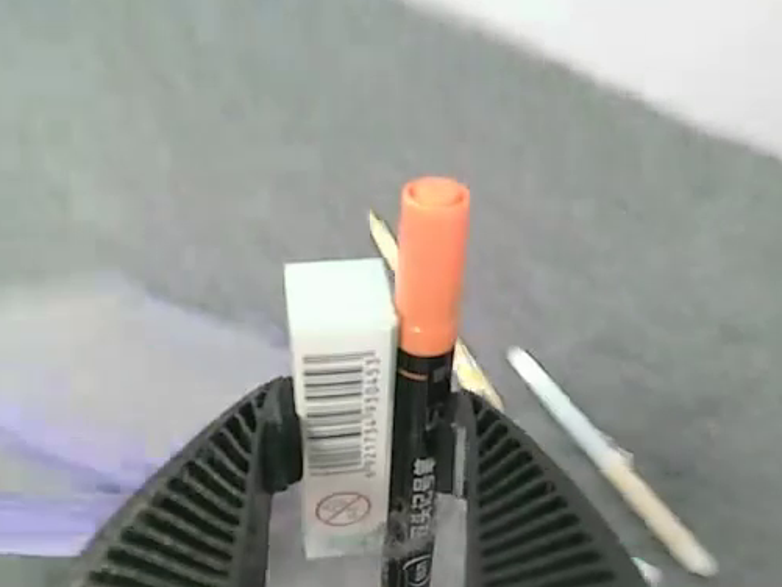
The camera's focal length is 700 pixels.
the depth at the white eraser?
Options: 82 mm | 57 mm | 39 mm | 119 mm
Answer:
119 mm
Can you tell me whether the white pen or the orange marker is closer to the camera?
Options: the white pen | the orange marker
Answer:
the orange marker
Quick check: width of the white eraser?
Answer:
17 mm.
